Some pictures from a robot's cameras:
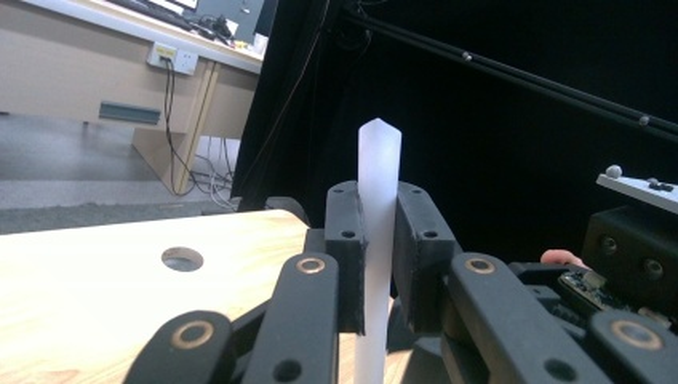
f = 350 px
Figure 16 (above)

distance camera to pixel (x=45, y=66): 107.6 cm.
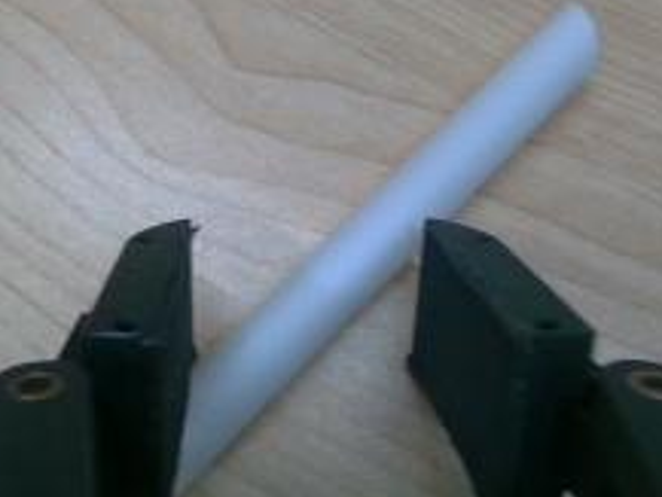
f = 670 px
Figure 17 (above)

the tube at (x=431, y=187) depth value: 11.7 cm.
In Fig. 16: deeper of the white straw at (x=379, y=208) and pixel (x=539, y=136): Pixel (x=539, y=136).
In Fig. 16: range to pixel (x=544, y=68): 101.0 cm.
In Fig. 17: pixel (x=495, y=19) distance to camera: 13.5 cm.
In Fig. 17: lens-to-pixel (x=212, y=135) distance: 12.5 cm.
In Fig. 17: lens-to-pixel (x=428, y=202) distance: 11.7 cm.
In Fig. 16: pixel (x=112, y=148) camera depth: 178.0 cm.
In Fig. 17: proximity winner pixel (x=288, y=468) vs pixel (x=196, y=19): Pixel (x=288, y=468).
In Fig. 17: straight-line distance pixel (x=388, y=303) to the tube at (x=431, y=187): 2.2 cm.
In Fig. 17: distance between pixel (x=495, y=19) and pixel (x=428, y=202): 4.5 cm.
